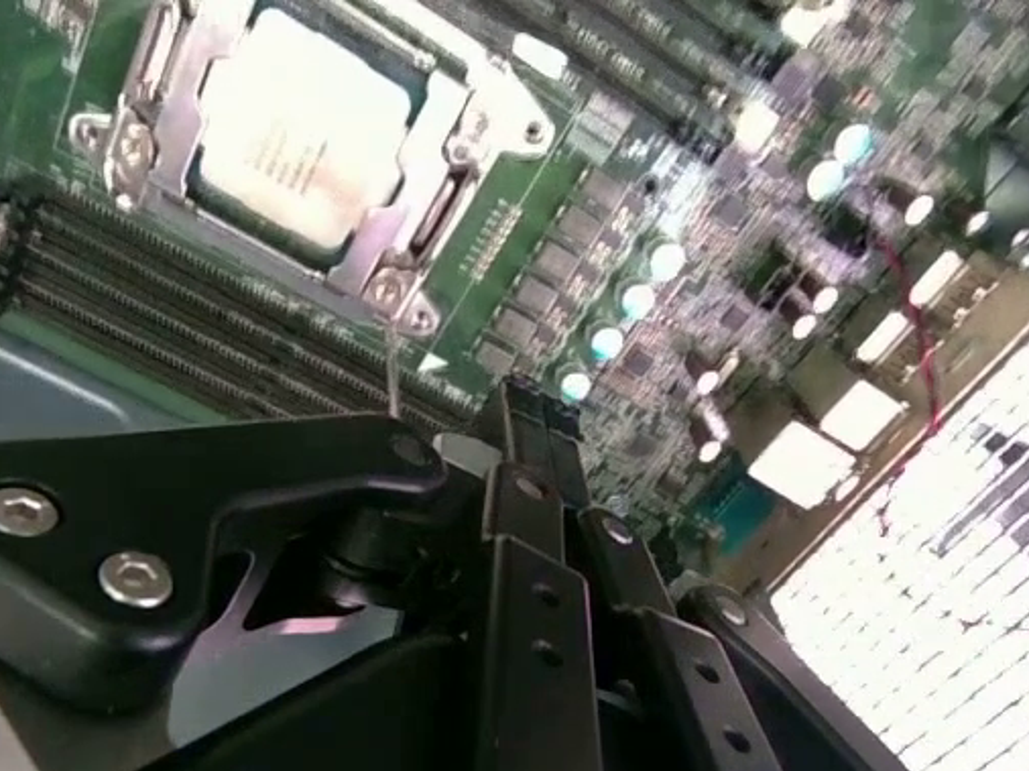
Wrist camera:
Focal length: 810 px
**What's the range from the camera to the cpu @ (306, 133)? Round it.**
19 centimetres

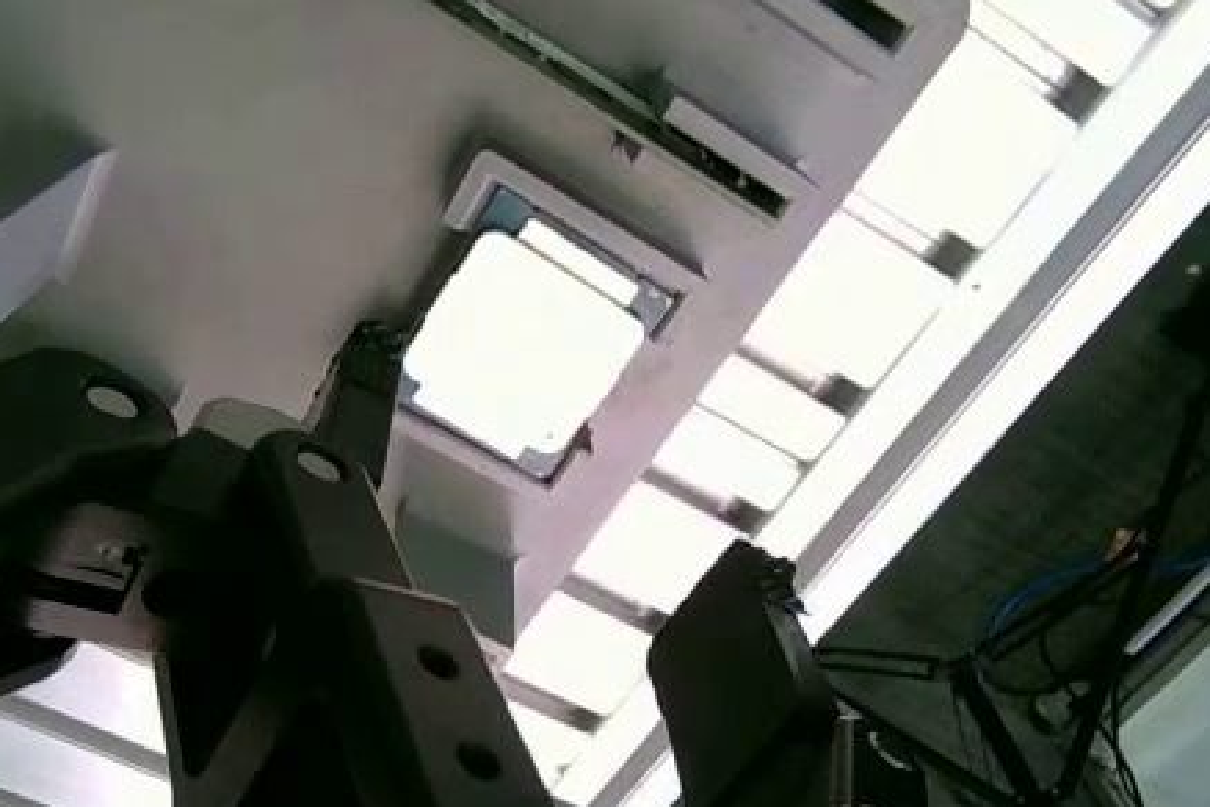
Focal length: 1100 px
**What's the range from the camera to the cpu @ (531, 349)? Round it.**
24 centimetres

